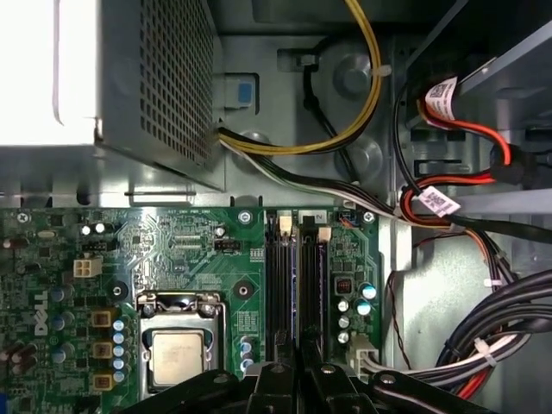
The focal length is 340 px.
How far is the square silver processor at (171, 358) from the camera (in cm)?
19.6
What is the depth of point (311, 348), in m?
0.130
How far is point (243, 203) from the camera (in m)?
0.210
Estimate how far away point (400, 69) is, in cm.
20.7
